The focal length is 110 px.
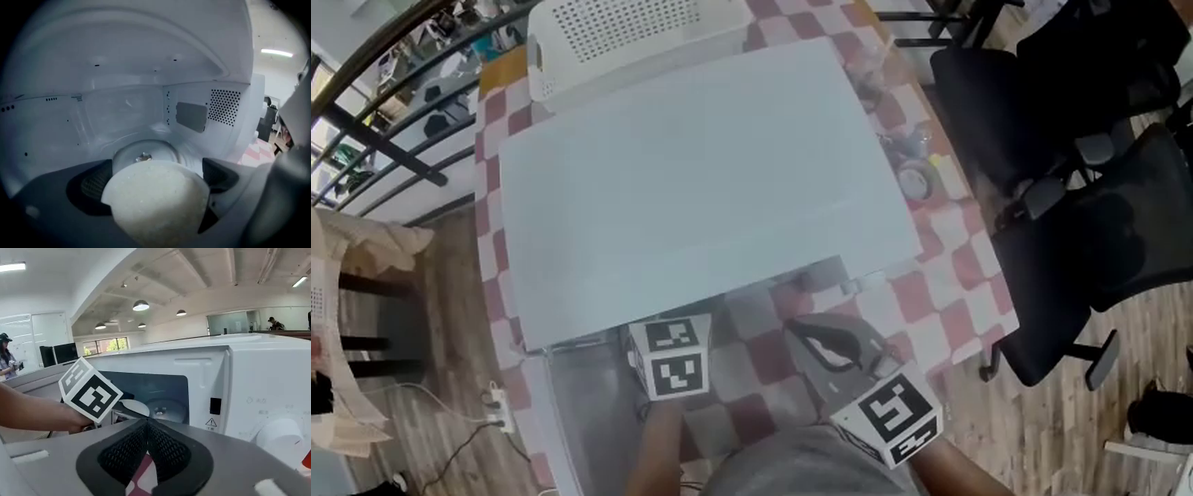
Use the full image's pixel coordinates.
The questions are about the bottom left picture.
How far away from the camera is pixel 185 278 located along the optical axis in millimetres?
3266

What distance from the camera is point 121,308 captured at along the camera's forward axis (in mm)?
4186

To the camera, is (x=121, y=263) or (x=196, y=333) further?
(x=196, y=333)

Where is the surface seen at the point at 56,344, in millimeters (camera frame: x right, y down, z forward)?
(-2585, -656, 2261)

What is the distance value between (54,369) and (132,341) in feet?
16.841

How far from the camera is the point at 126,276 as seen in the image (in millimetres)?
2444

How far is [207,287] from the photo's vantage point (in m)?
3.862

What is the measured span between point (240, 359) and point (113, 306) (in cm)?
512.0

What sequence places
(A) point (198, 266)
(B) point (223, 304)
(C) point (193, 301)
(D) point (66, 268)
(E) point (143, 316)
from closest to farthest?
1. (D) point (66, 268)
2. (A) point (198, 266)
3. (B) point (223, 304)
4. (C) point (193, 301)
5. (E) point (143, 316)

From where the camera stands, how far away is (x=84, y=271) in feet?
5.056

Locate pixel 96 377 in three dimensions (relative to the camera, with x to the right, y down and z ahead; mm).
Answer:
(-84, 9, 150)

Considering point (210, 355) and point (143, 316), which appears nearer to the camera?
point (210, 355)

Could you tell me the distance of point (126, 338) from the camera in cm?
496.8

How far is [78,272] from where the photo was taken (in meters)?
1.681

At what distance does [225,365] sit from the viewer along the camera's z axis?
9.3 cm

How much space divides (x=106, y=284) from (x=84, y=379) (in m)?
2.038

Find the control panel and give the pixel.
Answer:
(280,438)

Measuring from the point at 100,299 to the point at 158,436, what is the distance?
4617 mm
